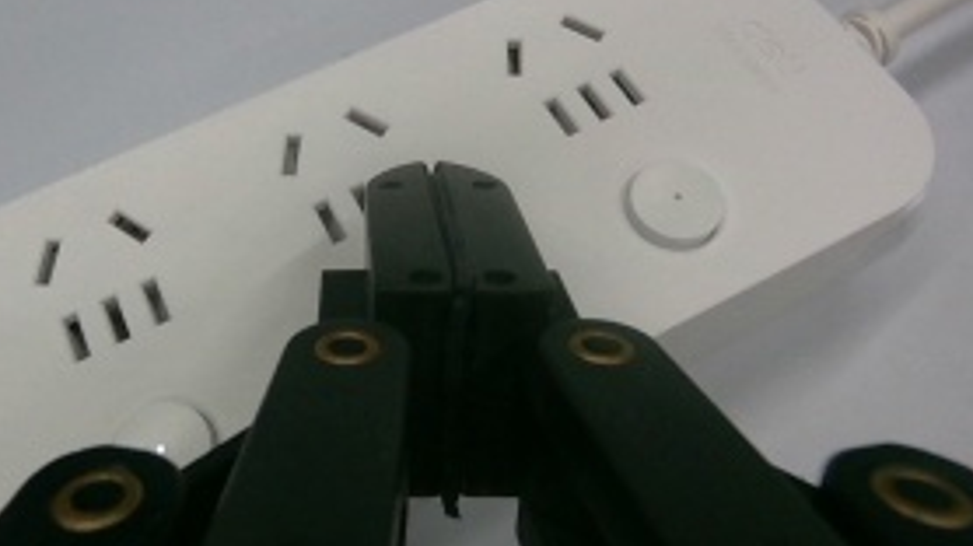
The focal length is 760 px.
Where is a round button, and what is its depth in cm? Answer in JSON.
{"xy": [673, 194], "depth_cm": 11.8}
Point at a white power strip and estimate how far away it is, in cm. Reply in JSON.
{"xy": [694, 131], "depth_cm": 12.5}
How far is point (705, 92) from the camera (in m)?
0.127
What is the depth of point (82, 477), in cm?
6.3
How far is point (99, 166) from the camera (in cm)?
12.8
